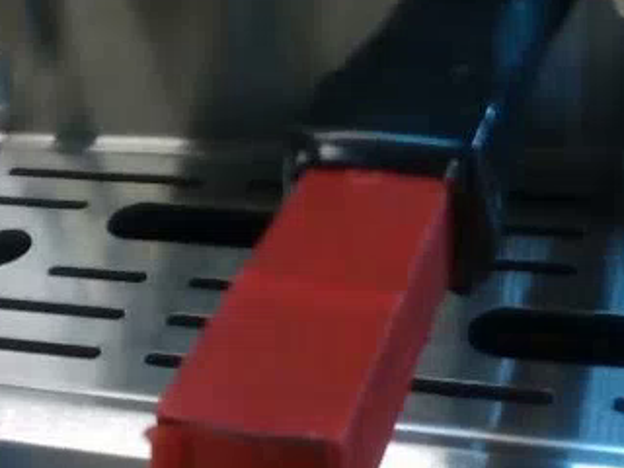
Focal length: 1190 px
The spot at pixel column 303, row 252 and the slotted tray at column 84, row 332: which of them is farther from the lens?
a. the slotted tray at column 84, row 332
b. the spot at pixel column 303, row 252
Answer: a
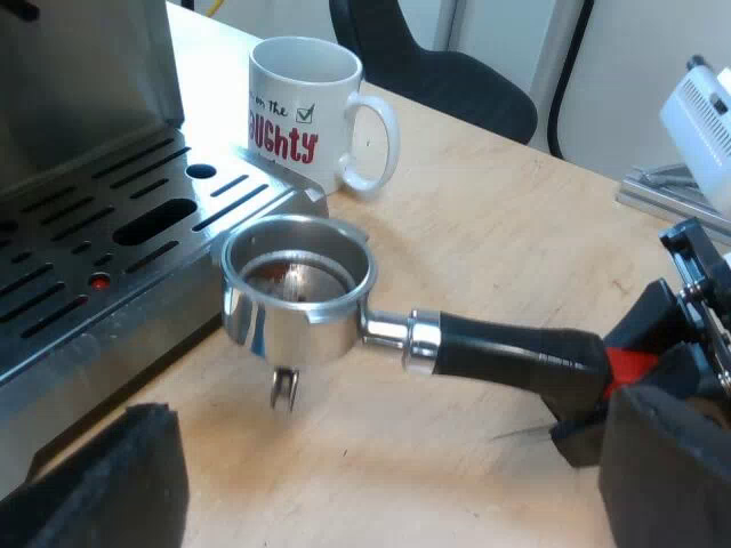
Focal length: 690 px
The small spout at column 283, row 388 and the white mug at column 306, row 109: which of them is farther from the lens?
a. the small spout
b. the white mug
Answer: b
